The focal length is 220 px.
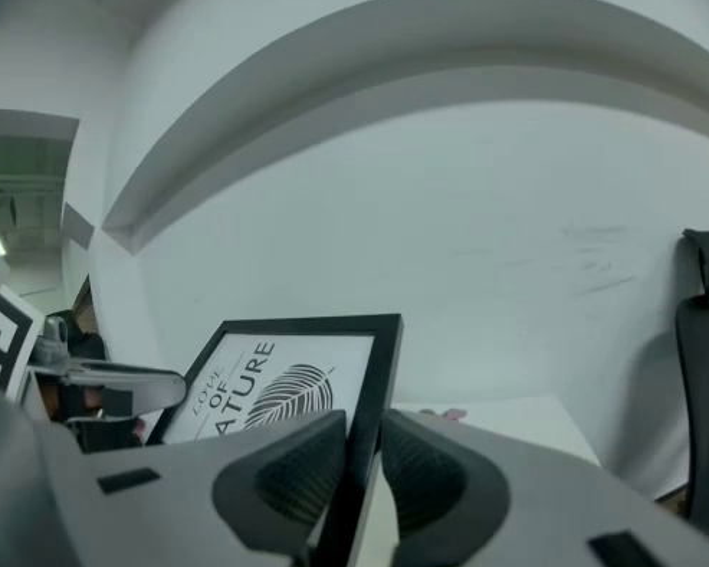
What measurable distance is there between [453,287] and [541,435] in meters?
0.29

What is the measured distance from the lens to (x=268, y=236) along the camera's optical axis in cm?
49.8

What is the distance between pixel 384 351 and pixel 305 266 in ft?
1.23

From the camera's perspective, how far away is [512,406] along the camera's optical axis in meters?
0.31

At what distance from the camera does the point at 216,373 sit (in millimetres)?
159

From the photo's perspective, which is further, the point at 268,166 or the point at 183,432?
the point at 268,166

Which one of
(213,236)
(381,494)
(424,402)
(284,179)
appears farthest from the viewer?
(213,236)

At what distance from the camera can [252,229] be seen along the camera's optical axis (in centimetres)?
51.3

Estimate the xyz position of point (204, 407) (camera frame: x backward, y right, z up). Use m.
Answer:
(-0.139, -0.122, -0.098)

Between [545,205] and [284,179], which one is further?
[284,179]

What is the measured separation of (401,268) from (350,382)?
0.31 m

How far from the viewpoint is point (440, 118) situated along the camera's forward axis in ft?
1.13

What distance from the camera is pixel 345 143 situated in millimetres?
410

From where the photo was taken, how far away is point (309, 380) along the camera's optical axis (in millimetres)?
133

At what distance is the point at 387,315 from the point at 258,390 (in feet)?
0.35

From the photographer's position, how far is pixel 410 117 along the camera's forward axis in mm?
361

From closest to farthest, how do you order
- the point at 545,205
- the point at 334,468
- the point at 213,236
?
the point at 334,468 < the point at 545,205 < the point at 213,236

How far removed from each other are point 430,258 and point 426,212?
0.277ft

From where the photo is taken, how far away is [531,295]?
12.90 inches

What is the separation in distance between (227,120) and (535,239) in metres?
0.73

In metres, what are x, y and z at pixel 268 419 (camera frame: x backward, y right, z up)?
(-0.122, -0.058, -0.089)

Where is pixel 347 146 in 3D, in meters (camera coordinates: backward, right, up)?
(-0.409, -0.015, 0.281)

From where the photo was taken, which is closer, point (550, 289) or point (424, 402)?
point (550, 289)
